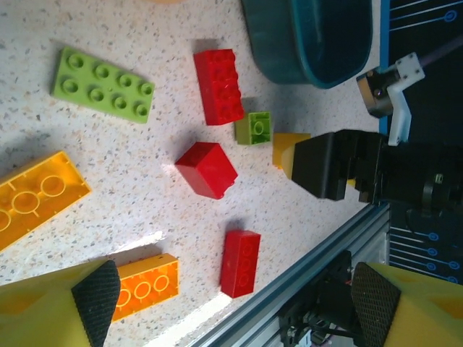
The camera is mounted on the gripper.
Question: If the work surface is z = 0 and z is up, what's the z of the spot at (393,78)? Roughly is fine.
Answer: 12 centimeters

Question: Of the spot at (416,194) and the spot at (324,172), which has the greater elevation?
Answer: the spot at (416,194)

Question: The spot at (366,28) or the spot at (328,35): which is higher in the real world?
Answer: the spot at (366,28)

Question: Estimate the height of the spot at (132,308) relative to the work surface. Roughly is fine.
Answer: 2 centimeters

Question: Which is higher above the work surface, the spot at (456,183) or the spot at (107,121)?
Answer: the spot at (456,183)

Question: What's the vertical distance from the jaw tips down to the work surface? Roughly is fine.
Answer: 15 centimeters

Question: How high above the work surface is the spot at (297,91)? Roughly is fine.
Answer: 0 centimeters

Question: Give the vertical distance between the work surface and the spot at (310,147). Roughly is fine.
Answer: 7 centimeters

